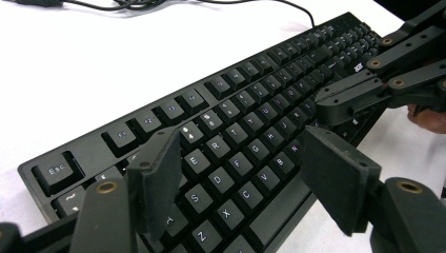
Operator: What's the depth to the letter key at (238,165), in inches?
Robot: 6.1 in.
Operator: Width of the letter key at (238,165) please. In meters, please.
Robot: 0.017 m.
